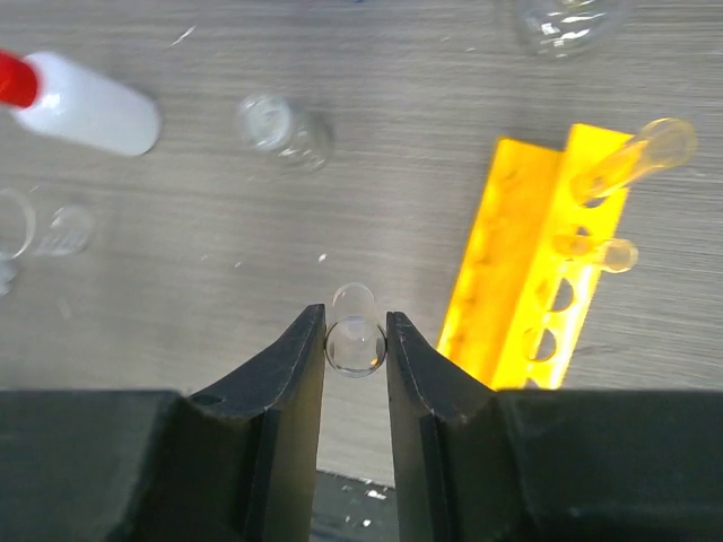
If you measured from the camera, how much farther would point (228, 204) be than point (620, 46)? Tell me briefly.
3.0in behind.
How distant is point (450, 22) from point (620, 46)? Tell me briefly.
Somewhere around 5.1in.
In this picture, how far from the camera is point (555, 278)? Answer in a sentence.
Its depth is about 10.2in.
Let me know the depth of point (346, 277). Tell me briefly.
About 15.0in from the camera.
